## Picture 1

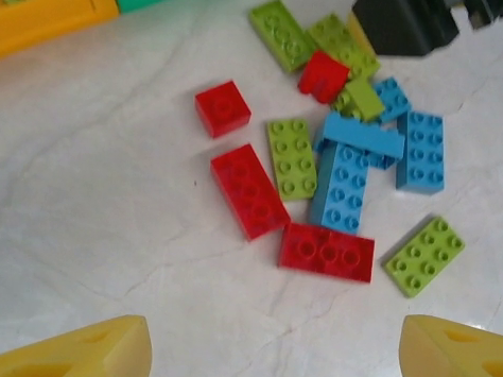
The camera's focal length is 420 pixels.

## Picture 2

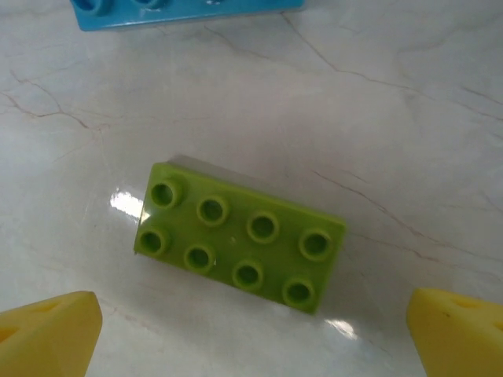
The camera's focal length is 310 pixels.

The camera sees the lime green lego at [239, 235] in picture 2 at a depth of 9.6 cm.
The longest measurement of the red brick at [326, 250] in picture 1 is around 6.6 cm.
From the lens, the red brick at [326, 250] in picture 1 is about 29.2 cm away.
